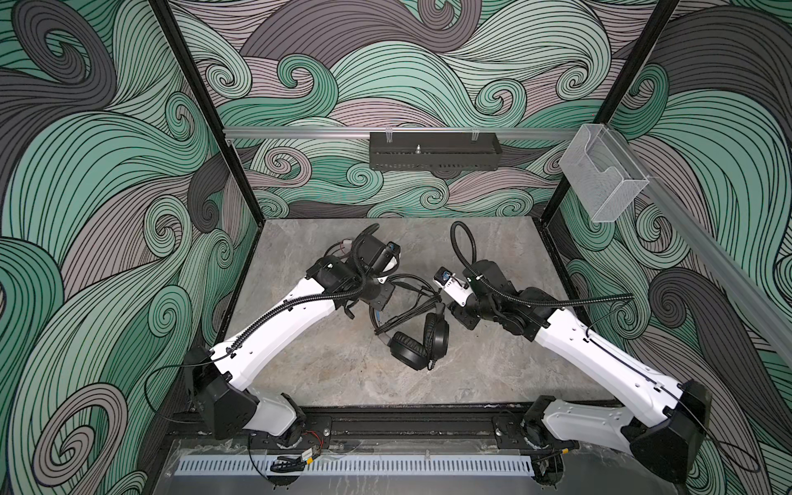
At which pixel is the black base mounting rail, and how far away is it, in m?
(406, 434), 0.761 m
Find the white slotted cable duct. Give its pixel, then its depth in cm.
(185, 465), 70.6 cm
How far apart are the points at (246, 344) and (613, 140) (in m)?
1.068
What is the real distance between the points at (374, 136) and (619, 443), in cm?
92.8
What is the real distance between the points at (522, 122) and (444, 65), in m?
0.326
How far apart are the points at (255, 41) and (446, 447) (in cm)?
115.5
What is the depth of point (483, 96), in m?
0.916
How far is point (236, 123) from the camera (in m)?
0.974
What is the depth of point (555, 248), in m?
1.228
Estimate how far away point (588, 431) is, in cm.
53.8
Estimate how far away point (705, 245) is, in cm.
62.2
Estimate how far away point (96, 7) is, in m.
0.584
